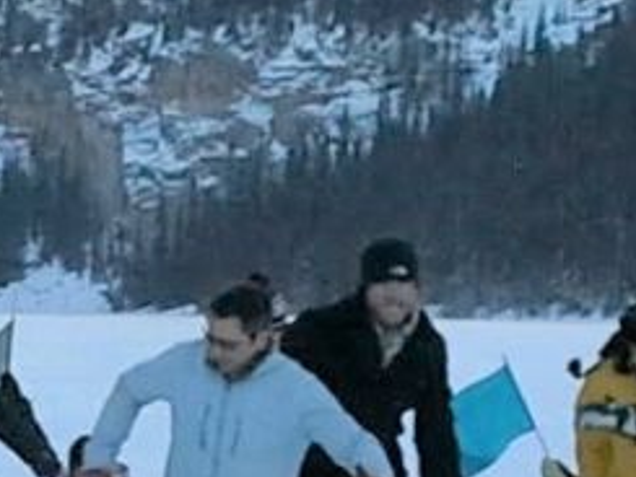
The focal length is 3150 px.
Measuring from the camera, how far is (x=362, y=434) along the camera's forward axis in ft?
24.0

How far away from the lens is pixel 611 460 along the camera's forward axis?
8.21m

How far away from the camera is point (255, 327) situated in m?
7.33

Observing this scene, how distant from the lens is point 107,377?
126 feet

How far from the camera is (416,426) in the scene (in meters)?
8.24
